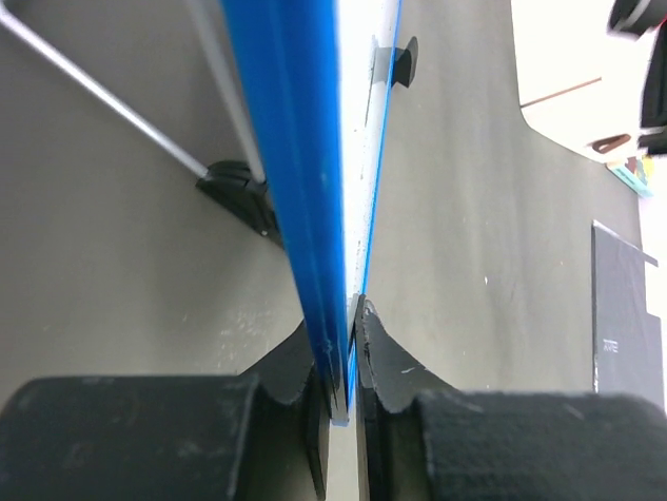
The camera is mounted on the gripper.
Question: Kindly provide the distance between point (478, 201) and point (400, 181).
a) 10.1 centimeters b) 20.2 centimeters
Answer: a)

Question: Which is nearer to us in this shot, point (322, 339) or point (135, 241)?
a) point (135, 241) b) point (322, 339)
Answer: b)

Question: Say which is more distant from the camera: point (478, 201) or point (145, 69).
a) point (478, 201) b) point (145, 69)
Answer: a)

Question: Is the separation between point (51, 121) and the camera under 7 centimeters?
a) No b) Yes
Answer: a)

